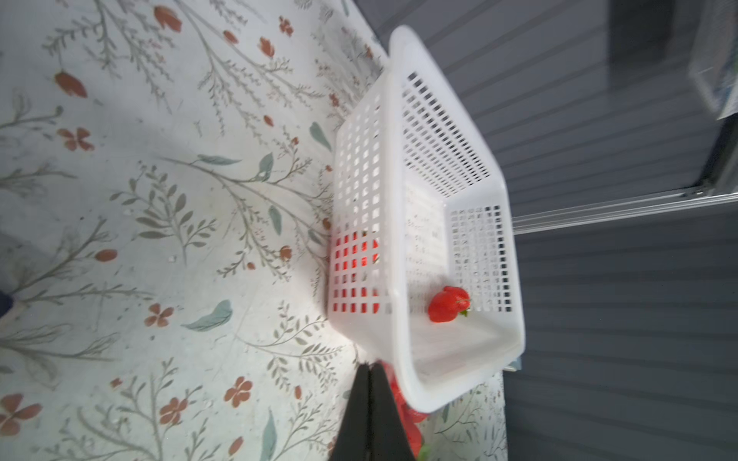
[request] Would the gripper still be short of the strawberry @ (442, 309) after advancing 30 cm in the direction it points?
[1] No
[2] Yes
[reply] 1
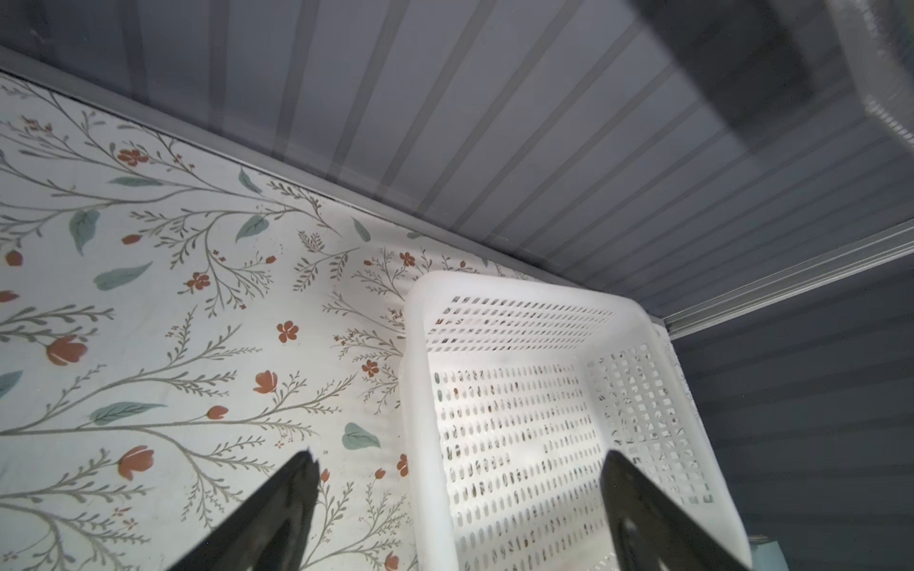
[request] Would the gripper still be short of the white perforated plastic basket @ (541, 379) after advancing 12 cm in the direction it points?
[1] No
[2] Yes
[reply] 2
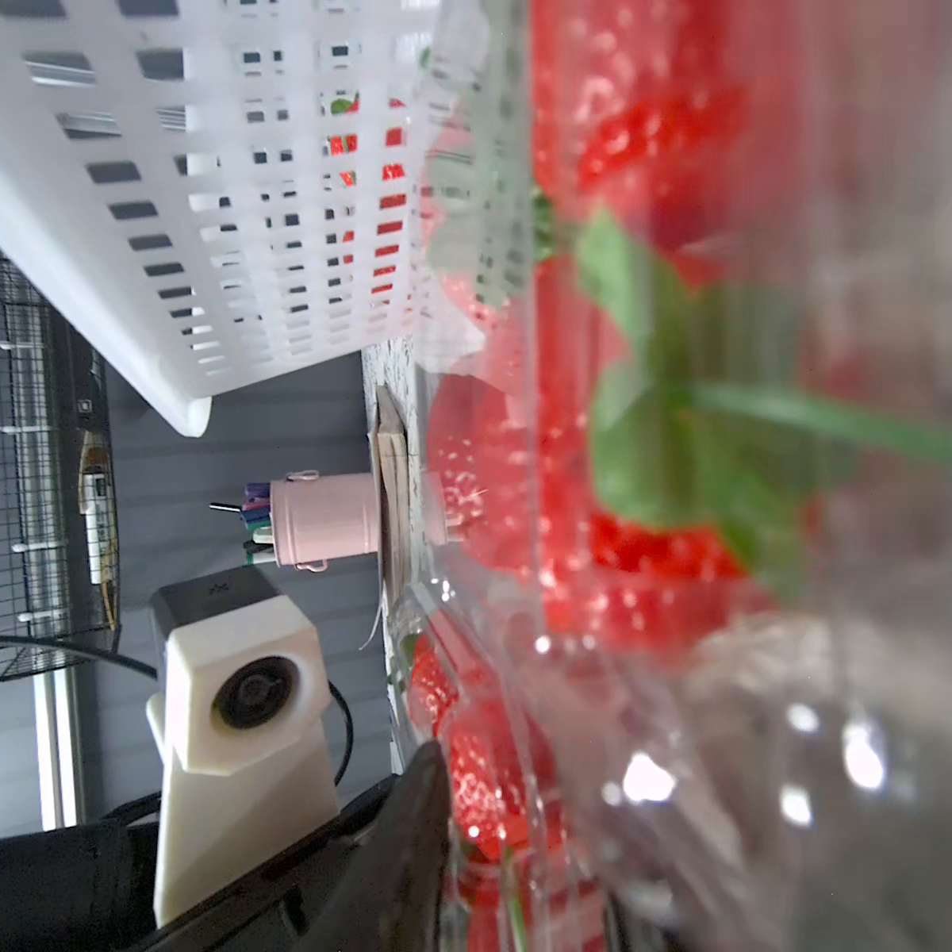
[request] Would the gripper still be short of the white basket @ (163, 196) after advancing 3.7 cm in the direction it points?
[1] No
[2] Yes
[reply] 2
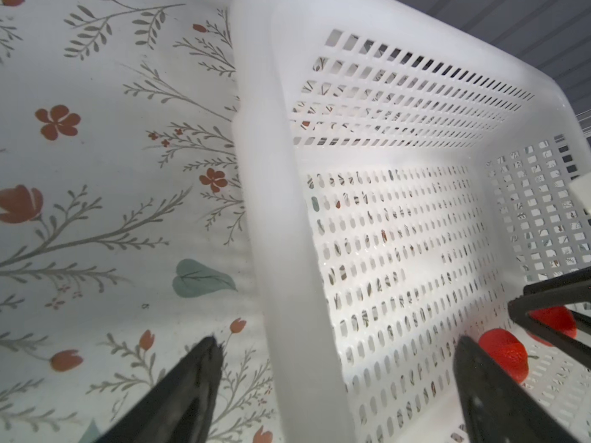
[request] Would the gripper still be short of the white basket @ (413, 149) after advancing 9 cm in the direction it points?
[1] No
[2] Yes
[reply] 2
